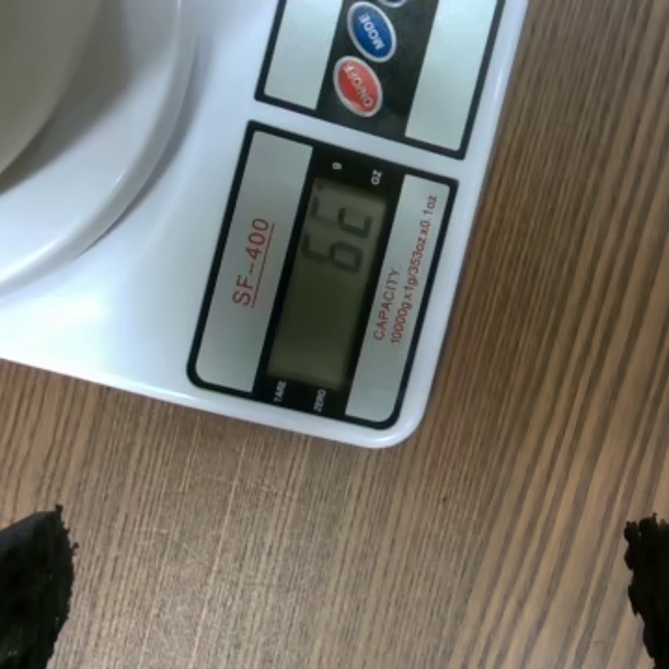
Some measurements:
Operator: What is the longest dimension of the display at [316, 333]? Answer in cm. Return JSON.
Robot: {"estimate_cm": 5.1}
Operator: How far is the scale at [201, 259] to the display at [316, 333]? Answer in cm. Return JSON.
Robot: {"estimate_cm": 3.4}
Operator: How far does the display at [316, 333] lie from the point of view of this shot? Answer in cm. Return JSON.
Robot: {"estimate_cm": 15.5}
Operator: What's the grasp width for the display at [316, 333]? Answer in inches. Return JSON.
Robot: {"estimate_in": 0.8}
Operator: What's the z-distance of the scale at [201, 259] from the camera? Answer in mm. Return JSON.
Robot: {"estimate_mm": 150}
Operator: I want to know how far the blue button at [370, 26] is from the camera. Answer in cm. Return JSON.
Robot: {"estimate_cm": 15.2}
